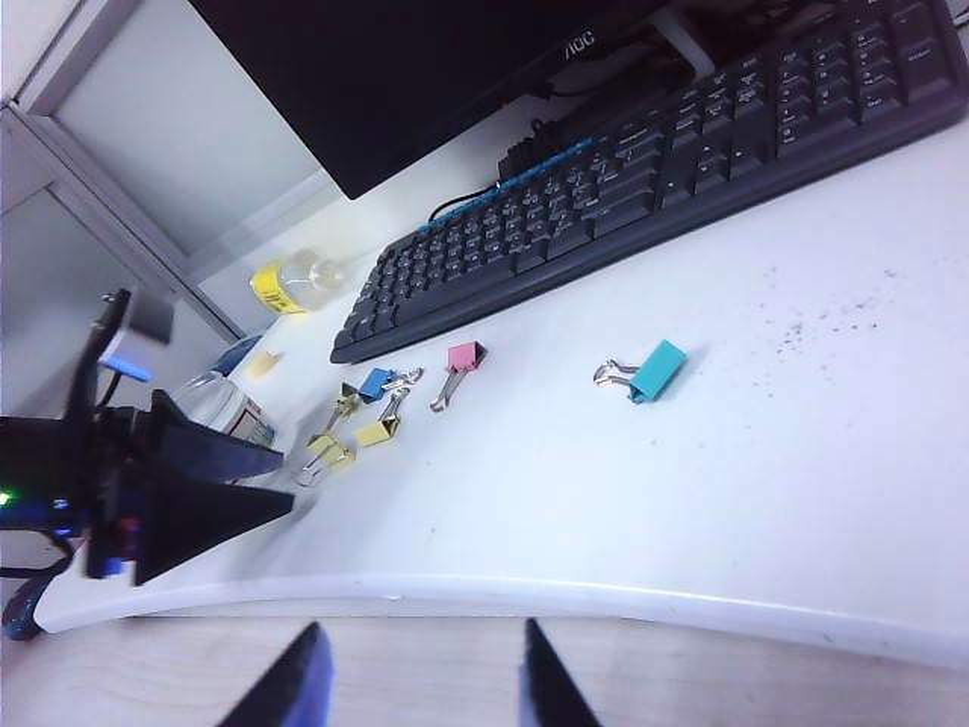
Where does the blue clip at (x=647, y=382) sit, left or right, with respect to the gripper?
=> Hmm, right.
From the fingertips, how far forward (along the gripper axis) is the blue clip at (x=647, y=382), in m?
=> Looks like 0.176 meters.
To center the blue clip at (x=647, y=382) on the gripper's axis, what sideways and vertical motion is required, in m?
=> Move the gripper 0.069 meters to the right and 0.074 meters down.
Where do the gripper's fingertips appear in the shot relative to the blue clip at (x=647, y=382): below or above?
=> In the shot, the gripper's fingertips are below the blue clip at (x=647, y=382).
